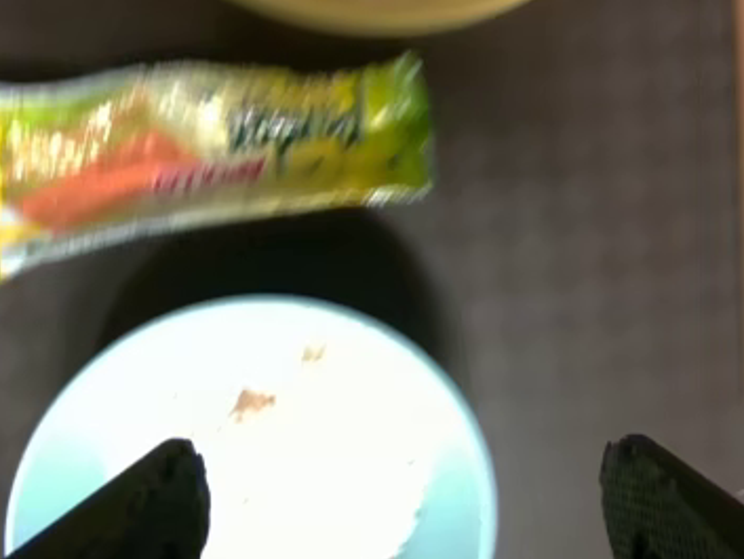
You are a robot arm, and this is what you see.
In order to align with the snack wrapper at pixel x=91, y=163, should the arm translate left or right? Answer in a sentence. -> Compared with the jaws, the snack wrapper at pixel x=91, y=163 is off to the left.
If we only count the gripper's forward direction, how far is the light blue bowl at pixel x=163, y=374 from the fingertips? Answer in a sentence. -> Along the tool axis, the light blue bowl at pixel x=163, y=374 sits beyond the tool tip by 8.9 cm.
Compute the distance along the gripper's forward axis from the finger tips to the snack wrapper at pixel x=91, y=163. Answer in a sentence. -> To be level with the snack wrapper at pixel x=91, y=163, the gripper must still advance 11.1 cm.
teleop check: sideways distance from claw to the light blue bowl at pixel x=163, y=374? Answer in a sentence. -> To line the gripper up with the light blue bowl at pixel x=163, y=374, it needs to move 6.8 cm to the left.
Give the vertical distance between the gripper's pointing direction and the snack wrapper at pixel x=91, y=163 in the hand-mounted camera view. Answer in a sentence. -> In the tool frame, the up-or-down offset from the tool line to the snack wrapper at pixel x=91, y=163 is 0.5 cm up.
